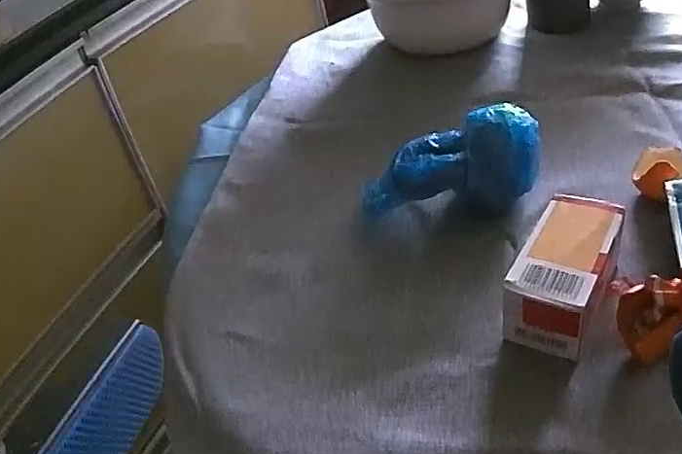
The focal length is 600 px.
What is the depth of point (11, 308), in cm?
45.7
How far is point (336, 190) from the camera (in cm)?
46.6
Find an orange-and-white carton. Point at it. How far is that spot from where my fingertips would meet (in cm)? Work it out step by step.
Where the fingertips would meet: pixel (411, 308), depth ≈ 13.1 cm
Orange-and-white carton: pixel (556, 282), depth ≈ 29.6 cm
Ahead = object depth - fingertip depth = 29.6 - 13.1 = 16.5 cm
Right of the fingertips ≈ 7.4 cm
Down from the fingertips ≈ 3.2 cm
Total distance = sqrt(ahead^2 + right^2 + down^2) = sqrt(16.5^2 + 7.4^2 + 3.2^2) = 18.4 cm
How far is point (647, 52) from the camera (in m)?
0.576
